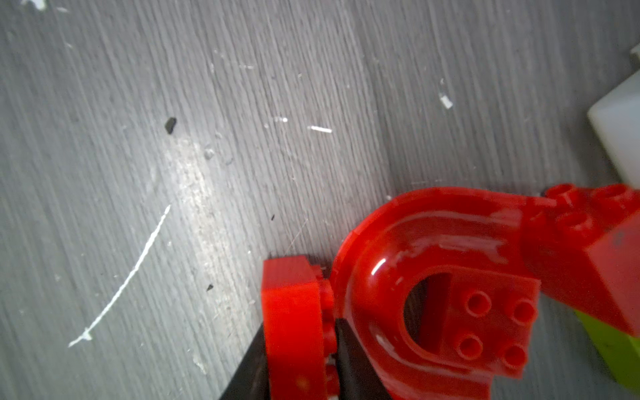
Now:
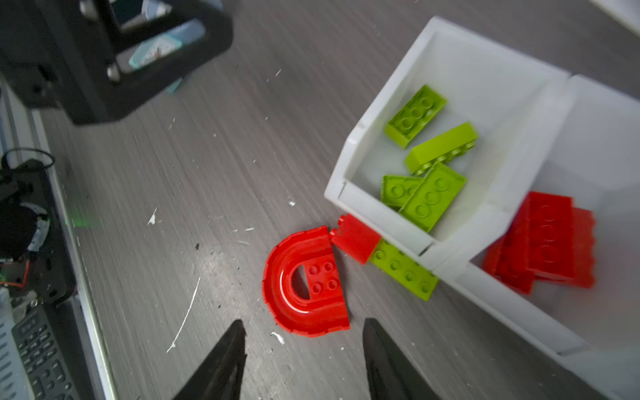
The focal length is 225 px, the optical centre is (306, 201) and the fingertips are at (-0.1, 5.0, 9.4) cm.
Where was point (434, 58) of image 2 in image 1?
out of view
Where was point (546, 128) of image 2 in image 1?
out of view
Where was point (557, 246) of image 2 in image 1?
out of view
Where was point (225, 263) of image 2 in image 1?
[240, 194]
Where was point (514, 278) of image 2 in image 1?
out of view
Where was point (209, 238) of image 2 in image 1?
[206, 116]
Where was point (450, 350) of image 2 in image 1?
out of view
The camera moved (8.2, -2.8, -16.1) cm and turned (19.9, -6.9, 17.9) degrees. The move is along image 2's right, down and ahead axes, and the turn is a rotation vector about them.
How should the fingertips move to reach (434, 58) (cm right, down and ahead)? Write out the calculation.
Match in image 1: out of view, so can't triangulate
Estimated depth ≈ 22.6 cm
Right of the camera ≈ 13.0 cm
Down from the camera ≈ -13.6 cm
From the fingertips = (right, down, depth) - fingertips = (13.0, -13.6, 22.6) - (-0.1, 5.0, 9.4) = (13.1, -18.6, 13.2) cm
Between the fingers? no
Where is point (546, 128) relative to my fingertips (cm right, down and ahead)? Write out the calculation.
Match in image 1: out of view, so can't triangulate
Estimated depth ≈ 17.1 cm
Right of the camera ≈ 18.4 cm
Down from the camera ≈ -5.2 cm
From the fingertips = (right, down, depth) - fingertips = (18.4, -5.2, 17.1) - (-0.1, 5.0, 9.4) = (18.5, -10.2, 7.7) cm
Between the fingers? no
